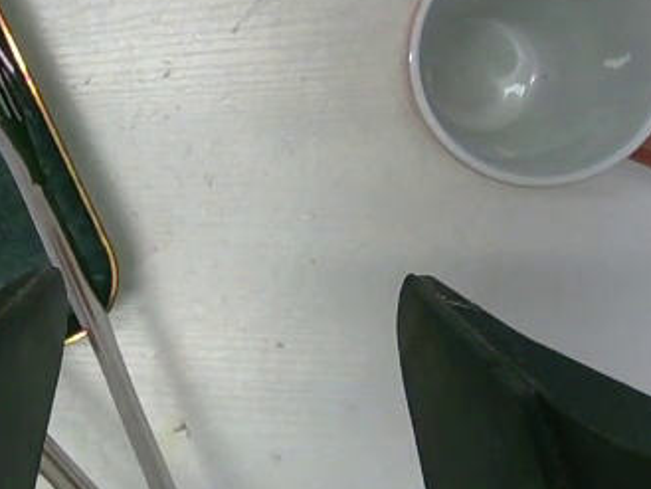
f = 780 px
In the real scene, the surface at (x=299, y=42) and the surface at (x=553, y=432) are separated by 27.9 centimetres, point to point.
Between the surface at (x=594, y=113) and the surface at (x=250, y=254), the one that lies farther from the camera is the surface at (x=250, y=254).
Measured from the camera, the surface at (x=287, y=284) is 35.4 centimetres away.
From the lens, the surface at (x=602, y=408) is about 8.6 centimetres away.
Looking through the camera, the surface at (x=553, y=432) is about 8.3 centimetres away.
The surface at (x=582, y=70) sits 29.2 centimetres from the camera.
